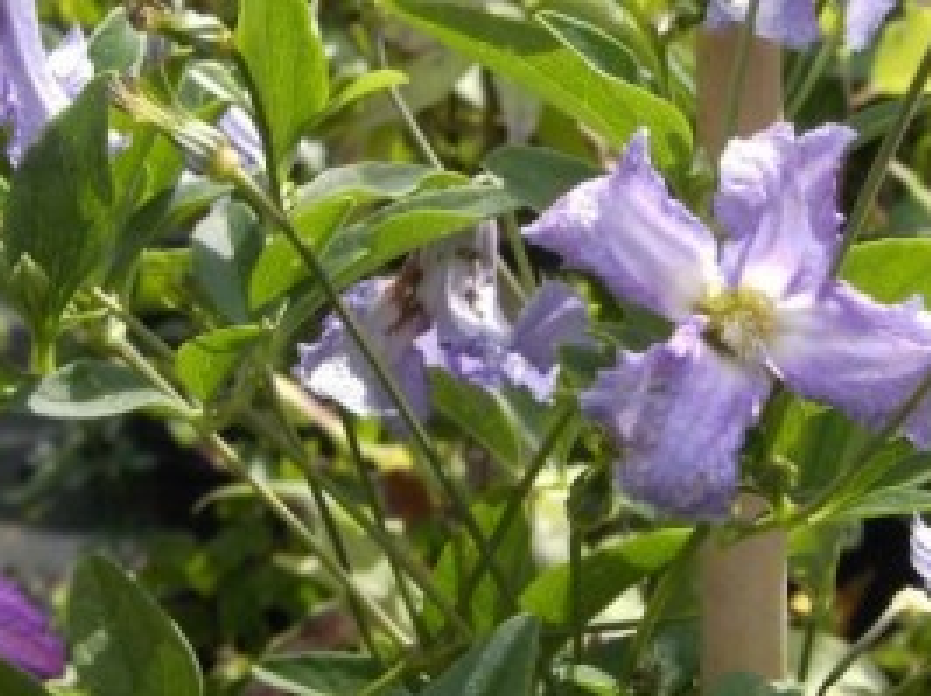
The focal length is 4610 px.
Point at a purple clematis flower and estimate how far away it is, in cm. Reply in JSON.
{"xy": [733, 313], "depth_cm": 98.0}
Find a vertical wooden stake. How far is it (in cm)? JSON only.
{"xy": [761, 554], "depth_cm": 110.7}
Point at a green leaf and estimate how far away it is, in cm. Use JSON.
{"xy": [64, 208], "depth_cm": 101.7}
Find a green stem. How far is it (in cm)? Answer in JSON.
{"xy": [379, 368], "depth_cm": 105.5}
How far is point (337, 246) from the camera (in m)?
1.065
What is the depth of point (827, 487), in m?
1.034
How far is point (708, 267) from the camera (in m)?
0.984
